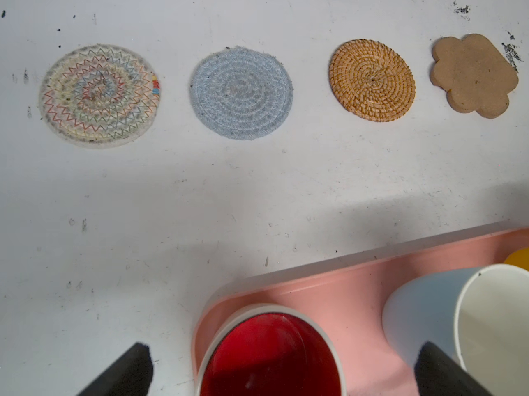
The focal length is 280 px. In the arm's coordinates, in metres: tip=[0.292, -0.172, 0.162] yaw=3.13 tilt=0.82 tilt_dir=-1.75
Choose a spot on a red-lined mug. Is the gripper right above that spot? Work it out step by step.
Red-lined mug: pixel (268, 383)
Spot straight below the gripper: (250, 323)
Error right in the picture ≈ 0.015 m
Error up in the picture ≈ -0.041 m
Picture right, in the arm's axes = (cos(yaw), sin(yaw)) = (cos(3.13), sin(3.13)) = (-1.000, 0.012)
Picture up, in the arm's axes = (-sin(yaw), cos(yaw)) = (-0.012, -1.000)
Move = error right · picture right + error up · picture up = 0.015 · (-1.000, 0.012) + (-0.041) · (-0.012, -1.000) = (-0.015, 0.041) m
Goal = tip + move = (0.292, -0.172) + (-0.015, 0.041) = (0.277, -0.131) m
Length of the move = √((-0.015)² + 0.041²) = 0.044 m
Lined up (within 0.02 m)? 0.044 ≥ 0.02, so no
